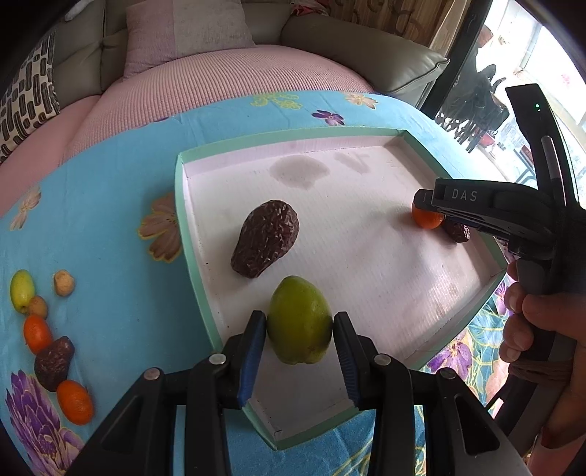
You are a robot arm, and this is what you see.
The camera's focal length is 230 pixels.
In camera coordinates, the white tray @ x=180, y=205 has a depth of one hundred forty-four millimetres.
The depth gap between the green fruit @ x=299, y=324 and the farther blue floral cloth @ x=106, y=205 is sixty-one millimetres.
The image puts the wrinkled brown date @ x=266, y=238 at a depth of one hundred forty-one millimetres.
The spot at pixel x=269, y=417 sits one hundred sixteen millimetres from the camera.
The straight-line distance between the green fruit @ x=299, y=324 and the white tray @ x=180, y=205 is one hundred seventeen millimetres.
